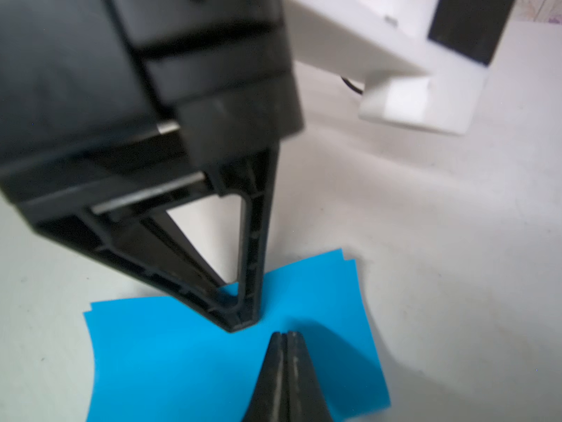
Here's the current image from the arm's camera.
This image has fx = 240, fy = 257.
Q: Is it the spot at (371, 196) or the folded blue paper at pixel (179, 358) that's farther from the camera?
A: spot at (371, 196)
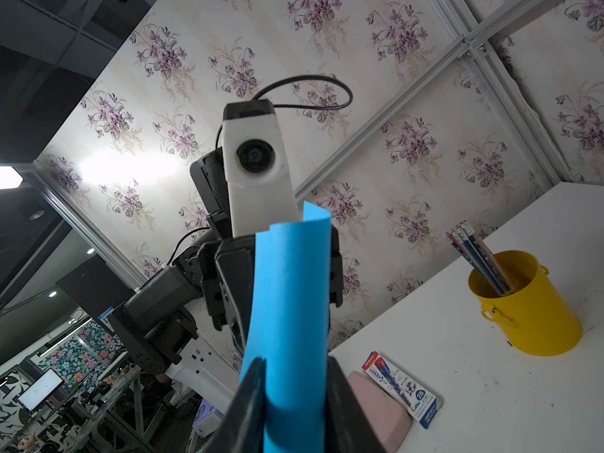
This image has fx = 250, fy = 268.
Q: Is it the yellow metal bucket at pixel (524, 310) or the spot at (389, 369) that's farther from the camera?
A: spot at (389, 369)
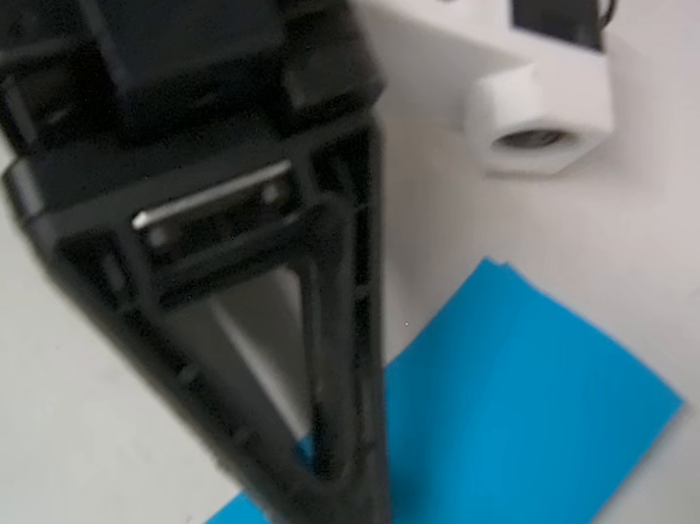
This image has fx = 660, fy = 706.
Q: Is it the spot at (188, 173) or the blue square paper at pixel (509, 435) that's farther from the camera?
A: blue square paper at pixel (509, 435)
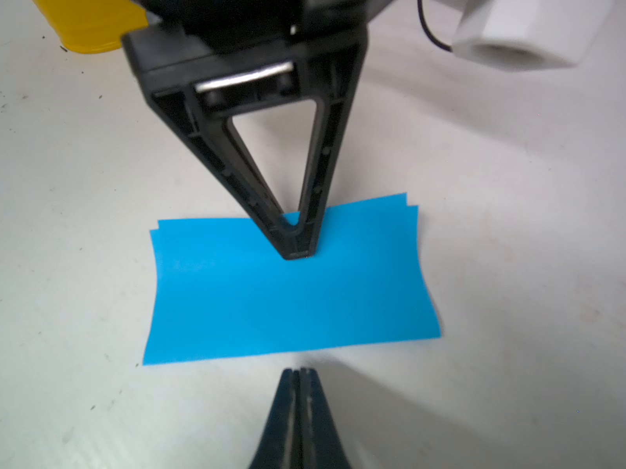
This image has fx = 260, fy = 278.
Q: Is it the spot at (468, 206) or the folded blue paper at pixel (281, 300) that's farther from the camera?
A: spot at (468, 206)
